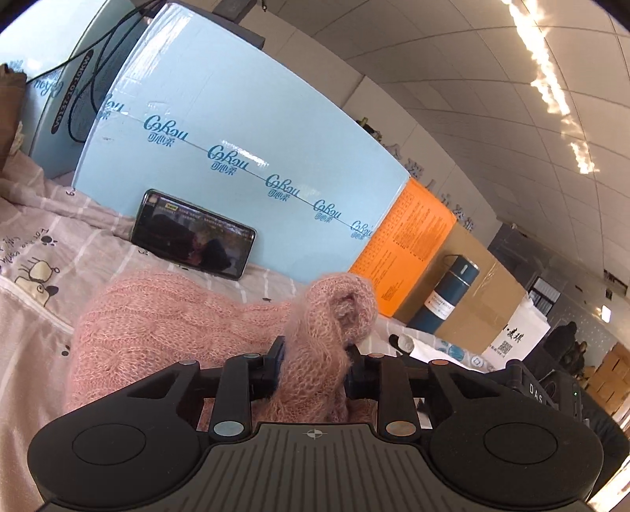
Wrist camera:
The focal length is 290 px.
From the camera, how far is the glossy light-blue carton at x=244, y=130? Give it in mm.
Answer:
318 mm.
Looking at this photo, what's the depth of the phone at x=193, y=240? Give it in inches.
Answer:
13.3 in.
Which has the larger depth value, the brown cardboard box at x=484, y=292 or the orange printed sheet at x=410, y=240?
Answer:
The brown cardboard box.
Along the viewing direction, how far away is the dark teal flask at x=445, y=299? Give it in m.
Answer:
0.607 m.
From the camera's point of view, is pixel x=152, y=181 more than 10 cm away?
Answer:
Yes.
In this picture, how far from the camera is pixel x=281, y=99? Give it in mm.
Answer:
316 mm.
